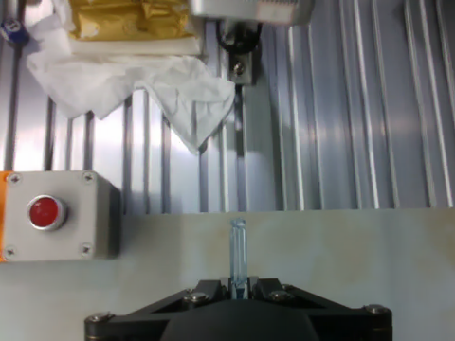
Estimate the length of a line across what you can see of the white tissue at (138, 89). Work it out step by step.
Real size ≈ 21.5 cm
Edges: (29, 56), (224, 115)
Size in pixels = sqrt((224 - 29)^2 + (115 - 56)^2) = 204 px
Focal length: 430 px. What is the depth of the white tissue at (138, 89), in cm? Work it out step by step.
Depth = focal length * real size / size in pixels = 430 * 21.5 / 204 = 45.3 cm
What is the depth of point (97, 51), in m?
0.444
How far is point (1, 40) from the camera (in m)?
0.472
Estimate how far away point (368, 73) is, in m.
0.486
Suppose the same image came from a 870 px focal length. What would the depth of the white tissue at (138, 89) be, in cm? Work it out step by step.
Depth = focal length * real size / size in pixels = 870 * 21.5 / 204 = 91.7 cm
